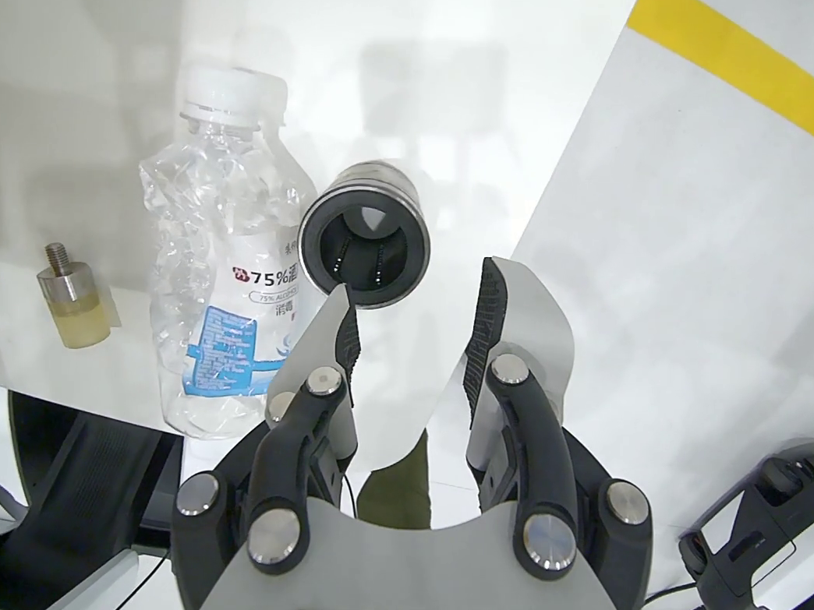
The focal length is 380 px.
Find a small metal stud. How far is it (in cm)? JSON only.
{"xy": [76, 307], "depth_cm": 21.0}
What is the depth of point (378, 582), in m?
0.056
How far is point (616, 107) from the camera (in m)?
0.719
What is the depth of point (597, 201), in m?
0.800
